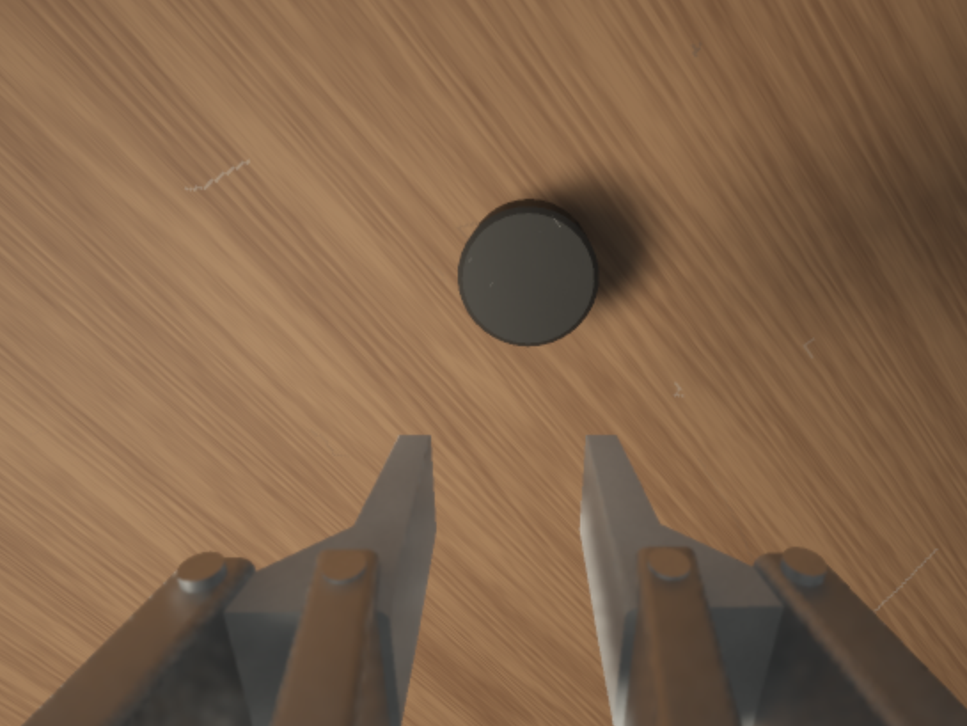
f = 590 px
In gripper coordinates, the offset from the fingertips to the cylinder @ (527, 274) is 0.5 cm to the right, 2.0 cm up and 5.9 cm forward.
In gripper coordinates, the offset from the fingertips to the spot at (430, 148) is 2.0 cm to the left, 4.8 cm up and 8.4 cm forward.
In gripper coordinates, the offset from the fingertips to the spot at (957, 302) is 12.8 cm to the right, 0.7 cm up and 7.5 cm forward.
In gripper coordinates, the offset from the fingertips to the spot at (850, 549) is 11.4 cm to the right, 7.9 cm down and 7.2 cm forward.
